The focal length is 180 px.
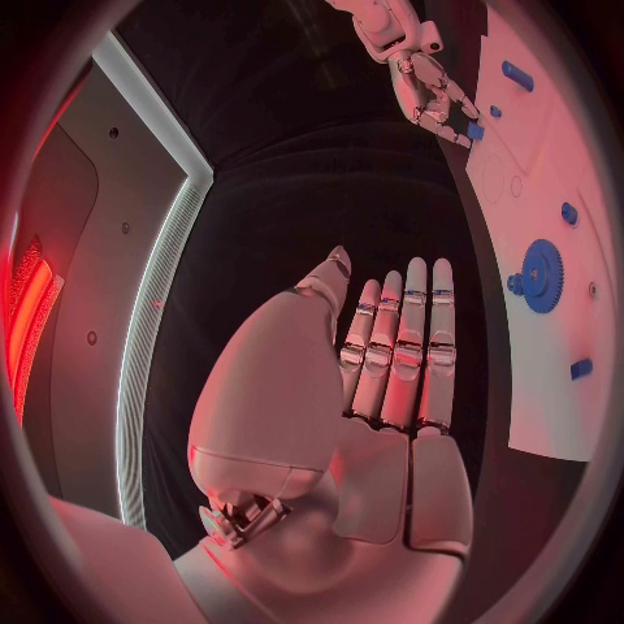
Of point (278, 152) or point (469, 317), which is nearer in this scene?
point (469, 317)

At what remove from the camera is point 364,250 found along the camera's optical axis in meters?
0.562

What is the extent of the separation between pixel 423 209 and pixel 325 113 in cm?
69.1

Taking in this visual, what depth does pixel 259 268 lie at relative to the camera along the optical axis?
2.346 ft

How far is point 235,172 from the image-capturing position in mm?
1043

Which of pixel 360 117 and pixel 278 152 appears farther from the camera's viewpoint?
pixel 278 152

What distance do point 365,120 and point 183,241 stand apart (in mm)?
1376

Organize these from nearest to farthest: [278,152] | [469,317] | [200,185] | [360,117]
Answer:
[469,317], [360,117], [278,152], [200,185]

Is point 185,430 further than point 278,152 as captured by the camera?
No

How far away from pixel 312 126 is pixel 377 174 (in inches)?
20.47

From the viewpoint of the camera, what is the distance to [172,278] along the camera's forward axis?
1.048m

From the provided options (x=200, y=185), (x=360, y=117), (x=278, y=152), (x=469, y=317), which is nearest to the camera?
(x=469, y=317)

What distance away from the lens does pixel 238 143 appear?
0.979m

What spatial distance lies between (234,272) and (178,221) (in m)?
0.822

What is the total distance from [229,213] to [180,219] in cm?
55.1

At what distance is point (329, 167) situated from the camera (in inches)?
27.89

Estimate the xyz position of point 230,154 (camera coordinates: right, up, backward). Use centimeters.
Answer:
(-64.5, 96.7, -105.9)

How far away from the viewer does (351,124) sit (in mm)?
737

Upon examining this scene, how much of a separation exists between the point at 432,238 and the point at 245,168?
116.2 cm

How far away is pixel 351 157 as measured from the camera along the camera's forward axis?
67.7 cm

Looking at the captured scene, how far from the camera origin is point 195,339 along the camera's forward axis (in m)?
0.792

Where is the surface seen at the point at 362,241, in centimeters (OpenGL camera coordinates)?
(16.0, 19.3, -57.2)

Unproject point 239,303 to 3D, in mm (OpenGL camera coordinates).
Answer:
(-321, 28, -716)
